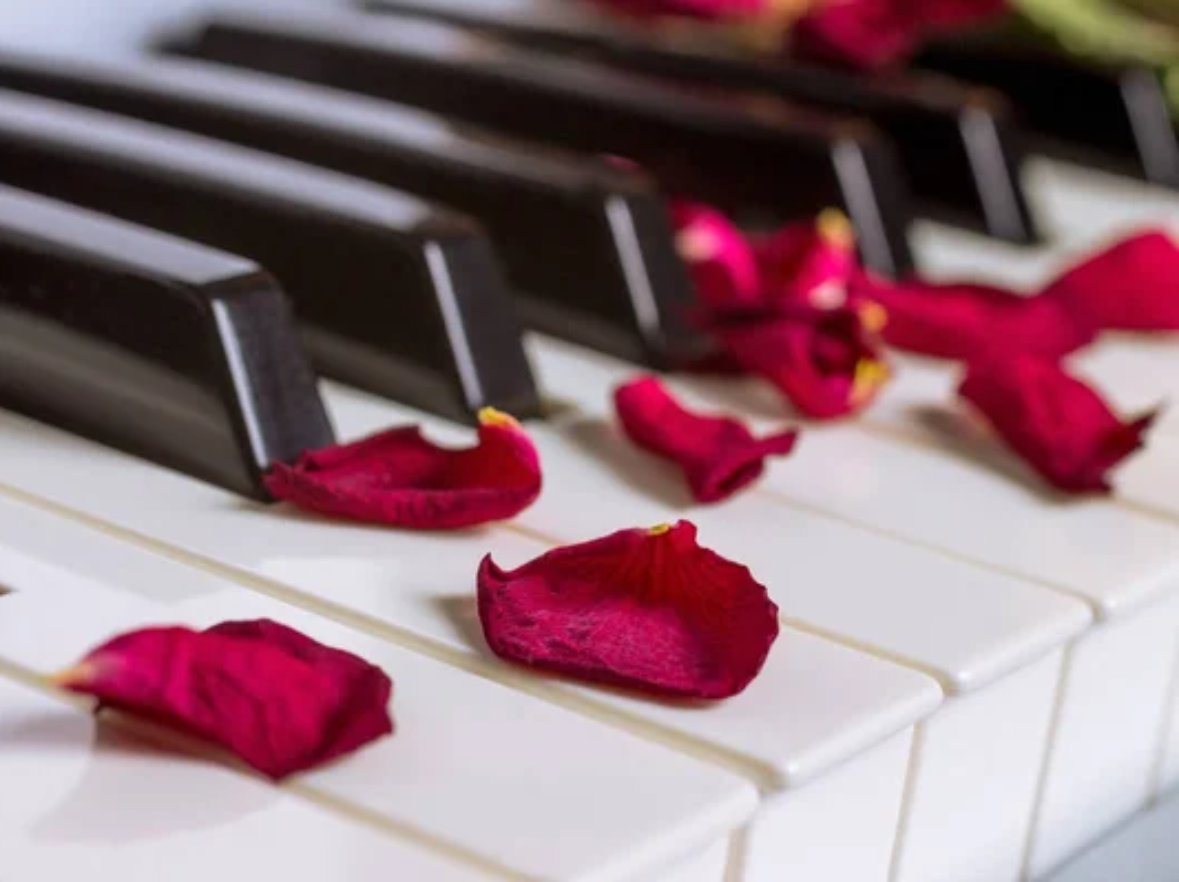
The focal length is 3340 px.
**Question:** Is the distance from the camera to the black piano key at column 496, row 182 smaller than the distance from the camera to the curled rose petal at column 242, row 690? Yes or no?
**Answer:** no

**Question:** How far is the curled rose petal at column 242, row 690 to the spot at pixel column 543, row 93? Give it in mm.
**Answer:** Just about 153 mm.

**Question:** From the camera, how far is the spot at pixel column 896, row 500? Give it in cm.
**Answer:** The depth is 28.6 cm.

